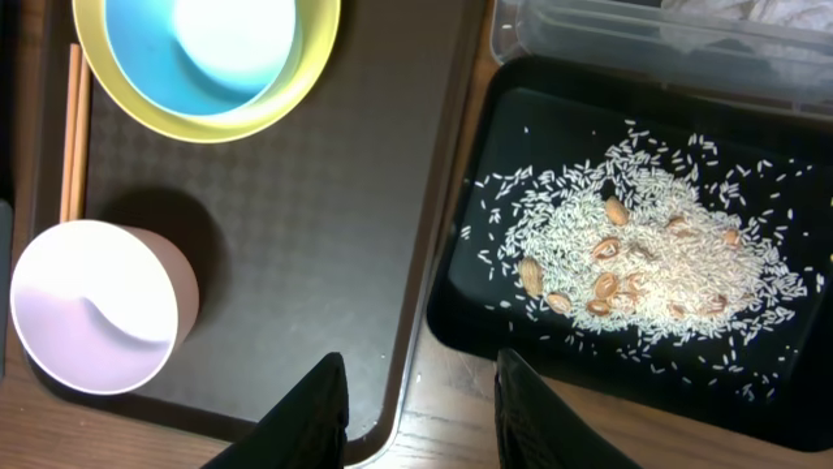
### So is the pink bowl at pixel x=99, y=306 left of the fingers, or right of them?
That's left.

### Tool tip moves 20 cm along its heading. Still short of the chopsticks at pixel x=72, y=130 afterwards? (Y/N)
Y.

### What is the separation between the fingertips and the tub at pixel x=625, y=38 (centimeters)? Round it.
Close to 27 cm.

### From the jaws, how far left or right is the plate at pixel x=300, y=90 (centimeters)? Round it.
Should be 8 cm to the left.

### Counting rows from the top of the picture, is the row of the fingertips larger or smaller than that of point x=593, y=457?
The row number is smaller for the fingertips.

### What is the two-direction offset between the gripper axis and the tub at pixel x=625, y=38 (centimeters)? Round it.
To center the tub at pixel x=625, y=38 on the tool axis, the gripper moves 13 cm to the right and 7 cm up.

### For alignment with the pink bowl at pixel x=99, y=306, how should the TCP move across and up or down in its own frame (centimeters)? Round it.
Aligning the claw with the pink bowl at pixel x=99, y=306 in the gripper's frame takes 25 cm to the left and 12 cm down.

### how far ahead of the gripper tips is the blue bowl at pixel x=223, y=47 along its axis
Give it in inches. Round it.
It's 10 in.

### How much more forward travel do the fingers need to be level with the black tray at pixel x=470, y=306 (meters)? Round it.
Approx. 0.19 m.

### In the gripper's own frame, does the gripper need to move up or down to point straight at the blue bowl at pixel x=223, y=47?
To aim directly at the blue bowl at pixel x=223, y=47, the end effector must shift, in its own frame, up.

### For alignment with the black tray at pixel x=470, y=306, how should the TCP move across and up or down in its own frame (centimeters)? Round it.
Move 4 cm to the right and 11 cm down.

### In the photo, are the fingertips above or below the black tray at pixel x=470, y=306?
In the photo, the fingertips are below the black tray at pixel x=470, y=306.

